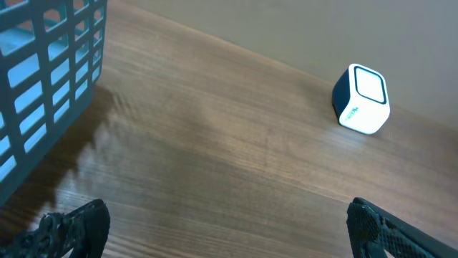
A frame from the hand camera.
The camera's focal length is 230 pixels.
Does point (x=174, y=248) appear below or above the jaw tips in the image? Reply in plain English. In the image, point (x=174, y=248) is below the jaw tips.
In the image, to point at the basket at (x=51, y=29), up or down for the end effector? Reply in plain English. The gripper, to aim squarely at the basket at (x=51, y=29), must move in the image up.
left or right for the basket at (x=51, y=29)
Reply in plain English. The basket at (x=51, y=29) lies to the gripper's left.
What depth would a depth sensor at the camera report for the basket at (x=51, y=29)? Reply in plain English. The camera sees the basket at (x=51, y=29) at a depth of 0.158 m.
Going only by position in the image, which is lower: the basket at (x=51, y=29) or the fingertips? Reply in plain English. The fingertips are lower in the image.
